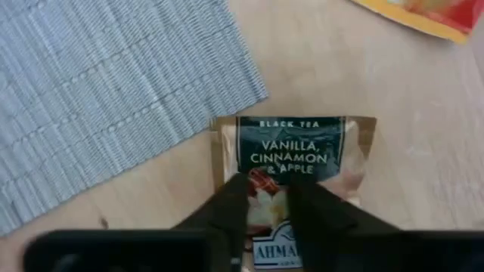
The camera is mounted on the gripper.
How far should you strafe to line up with the vanilla-cinnamon black tea sachet at [297, 170]? Measure in millimetres. Roughly is fine. Answer: right 9
Which way, up or down in the wrist camera picture, should the jaws move so they point straight at the vanilla-cinnamon black tea sachet at [297, 170]? Answer: up
